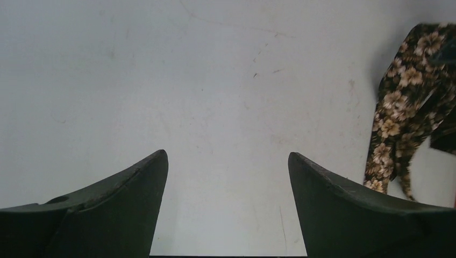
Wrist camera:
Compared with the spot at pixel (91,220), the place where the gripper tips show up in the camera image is higher.
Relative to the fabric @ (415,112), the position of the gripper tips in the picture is lower.
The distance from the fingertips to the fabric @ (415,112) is 34.2 cm.
